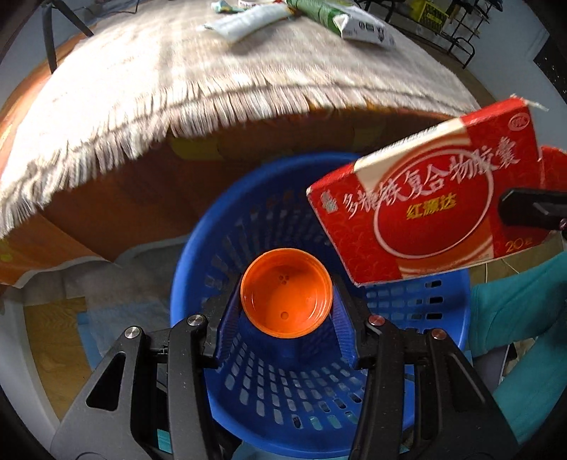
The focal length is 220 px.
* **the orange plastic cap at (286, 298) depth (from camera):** 10.7 centimetres
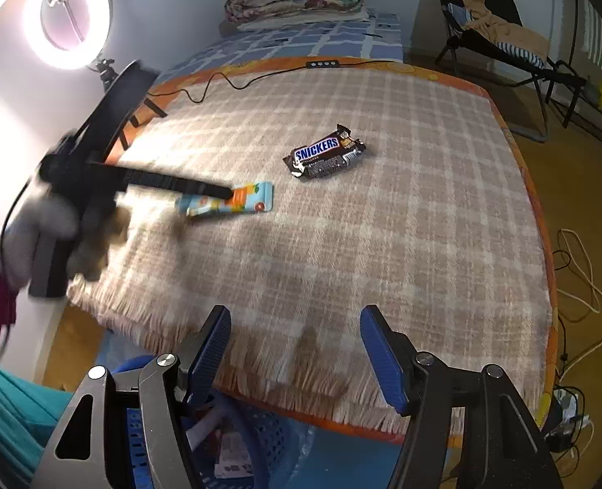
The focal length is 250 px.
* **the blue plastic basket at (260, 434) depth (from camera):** 23.4 centimetres
